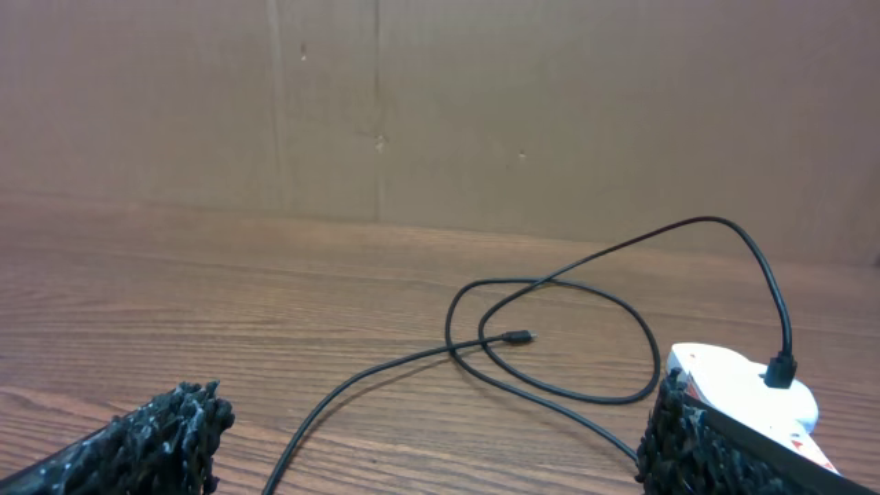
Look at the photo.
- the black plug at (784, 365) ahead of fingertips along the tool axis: 148 mm
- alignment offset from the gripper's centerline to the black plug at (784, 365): Right 215 mm, down 110 mm
